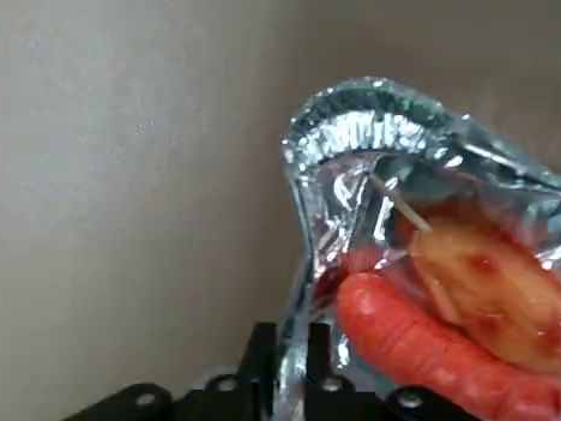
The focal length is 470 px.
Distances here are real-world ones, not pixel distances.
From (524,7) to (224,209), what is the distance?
0.123 meters

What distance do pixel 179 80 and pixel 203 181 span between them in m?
0.037

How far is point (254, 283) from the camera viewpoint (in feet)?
0.621

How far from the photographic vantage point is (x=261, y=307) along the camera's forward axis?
0.633 feet

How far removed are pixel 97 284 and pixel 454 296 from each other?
0.470 feet

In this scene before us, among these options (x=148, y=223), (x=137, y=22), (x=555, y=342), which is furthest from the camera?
(x=148, y=223)

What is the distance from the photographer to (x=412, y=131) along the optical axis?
0.149m

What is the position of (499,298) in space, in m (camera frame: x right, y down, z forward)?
(0.067, 0.027, 0.138)

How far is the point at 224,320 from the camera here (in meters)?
0.198

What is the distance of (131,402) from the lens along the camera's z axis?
0.345 feet

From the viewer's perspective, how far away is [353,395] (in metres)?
0.106

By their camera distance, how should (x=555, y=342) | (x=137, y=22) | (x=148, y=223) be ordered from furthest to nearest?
(x=148, y=223) > (x=137, y=22) > (x=555, y=342)

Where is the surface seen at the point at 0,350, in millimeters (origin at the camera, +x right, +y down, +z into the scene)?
(-127, 64, 223)

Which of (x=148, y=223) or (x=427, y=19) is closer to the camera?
(x=427, y=19)

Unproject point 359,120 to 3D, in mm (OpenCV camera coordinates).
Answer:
(26, -30, 151)

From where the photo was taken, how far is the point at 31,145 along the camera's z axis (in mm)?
182

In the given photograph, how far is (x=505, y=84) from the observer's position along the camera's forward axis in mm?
147

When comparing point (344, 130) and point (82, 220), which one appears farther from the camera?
point (82, 220)

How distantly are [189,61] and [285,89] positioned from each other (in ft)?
0.112

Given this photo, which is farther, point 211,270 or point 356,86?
point 211,270

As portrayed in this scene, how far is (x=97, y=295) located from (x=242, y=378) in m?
0.110

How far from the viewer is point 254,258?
185 millimetres

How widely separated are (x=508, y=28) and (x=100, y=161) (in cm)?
15.1
